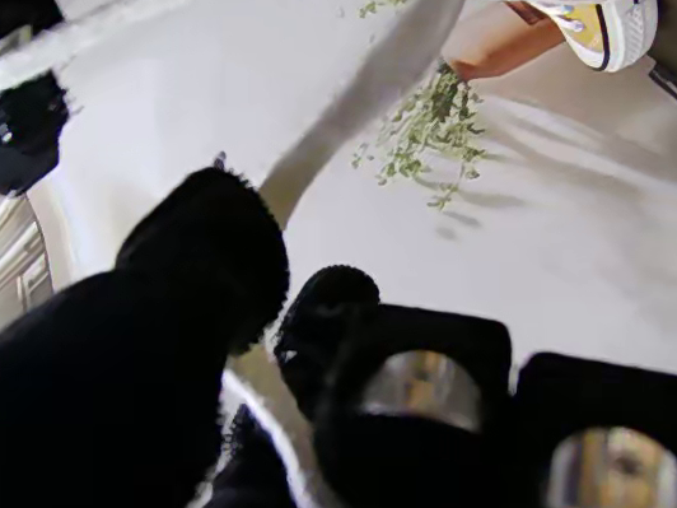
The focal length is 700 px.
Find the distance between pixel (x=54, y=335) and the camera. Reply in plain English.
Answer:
The depth is 7.0 centimeters.
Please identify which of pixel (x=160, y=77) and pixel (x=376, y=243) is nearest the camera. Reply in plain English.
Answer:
Pixel (x=376, y=243) sits closer.
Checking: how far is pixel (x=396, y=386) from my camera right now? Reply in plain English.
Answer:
7.9 centimeters or so.
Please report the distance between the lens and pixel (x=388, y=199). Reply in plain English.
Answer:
Somewhere near 54.6 centimeters.
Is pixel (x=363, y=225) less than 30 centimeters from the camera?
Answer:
no
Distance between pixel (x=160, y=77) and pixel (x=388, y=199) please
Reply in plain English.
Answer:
The distance is about 31.8 centimeters.
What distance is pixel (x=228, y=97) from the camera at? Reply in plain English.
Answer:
Looks like 66.8 centimeters.
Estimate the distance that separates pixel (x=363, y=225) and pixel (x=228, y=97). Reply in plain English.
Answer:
My estimate is 21.4 centimeters.
